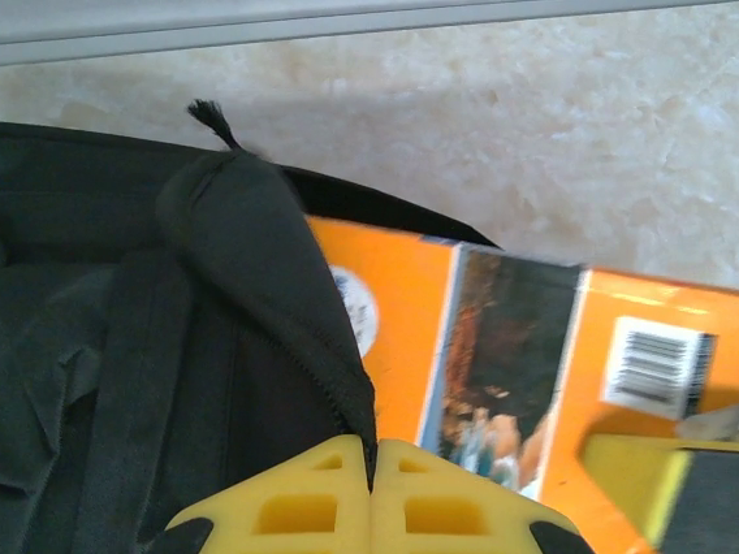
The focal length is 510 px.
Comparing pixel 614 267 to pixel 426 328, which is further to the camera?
pixel 614 267

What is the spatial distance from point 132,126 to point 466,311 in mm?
353

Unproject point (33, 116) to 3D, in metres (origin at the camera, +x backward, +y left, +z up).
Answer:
(-0.425, 0.282, 0.135)

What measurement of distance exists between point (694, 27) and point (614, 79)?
0.12m

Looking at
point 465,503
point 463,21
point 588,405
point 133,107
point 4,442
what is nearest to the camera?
point 465,503

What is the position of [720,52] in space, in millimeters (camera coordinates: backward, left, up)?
(-535, -369, 236)

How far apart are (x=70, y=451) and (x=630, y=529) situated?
0.27 metres

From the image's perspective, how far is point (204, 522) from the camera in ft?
0.21

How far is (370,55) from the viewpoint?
479 millimetres

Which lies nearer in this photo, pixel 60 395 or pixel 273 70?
pixel 60 395

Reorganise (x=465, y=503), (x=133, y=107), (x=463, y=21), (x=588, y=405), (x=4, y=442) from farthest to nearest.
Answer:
(x=463, y=21) → (x=133, y=107) → (x=4, y=442) → (x=588, y=405) → (x=465, y=503)

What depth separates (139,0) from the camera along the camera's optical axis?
443mm

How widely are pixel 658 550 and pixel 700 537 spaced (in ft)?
0.04

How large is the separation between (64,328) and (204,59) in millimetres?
283

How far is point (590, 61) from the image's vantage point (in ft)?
1.67

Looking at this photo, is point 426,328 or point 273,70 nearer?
point 426,328

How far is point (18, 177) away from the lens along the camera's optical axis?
329 mm

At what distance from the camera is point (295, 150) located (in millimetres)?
446

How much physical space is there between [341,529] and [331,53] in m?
0.48

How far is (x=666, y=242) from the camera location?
47.0 cm

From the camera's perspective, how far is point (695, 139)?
503mm

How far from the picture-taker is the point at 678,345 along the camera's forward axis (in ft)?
0.63

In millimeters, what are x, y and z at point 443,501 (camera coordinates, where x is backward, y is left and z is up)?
(-71, -10, -31)
